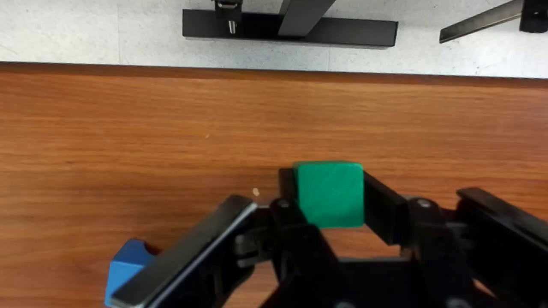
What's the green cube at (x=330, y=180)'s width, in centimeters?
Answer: About 3.0 centimeters, judging by the image.
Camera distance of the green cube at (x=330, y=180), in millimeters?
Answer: The depth is 142 millimeters.
